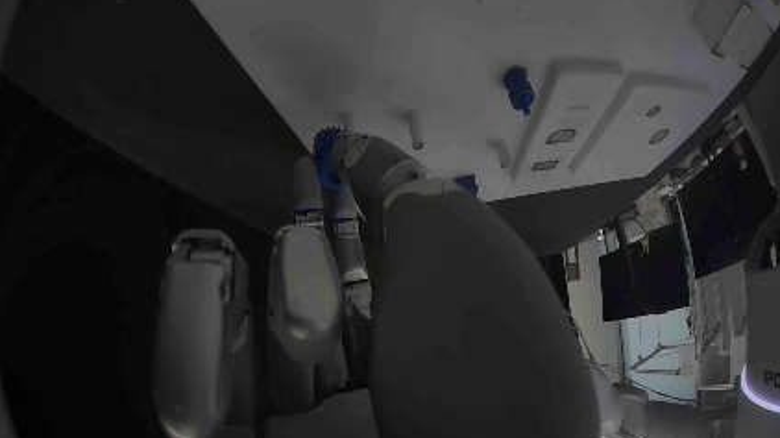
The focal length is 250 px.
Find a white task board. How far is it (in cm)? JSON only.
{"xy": [435, 4], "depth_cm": 8.5}
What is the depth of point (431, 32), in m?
0.097
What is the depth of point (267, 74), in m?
0.104
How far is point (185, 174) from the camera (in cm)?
16.2
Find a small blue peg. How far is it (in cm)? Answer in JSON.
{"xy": [516, 87], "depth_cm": 11.4}
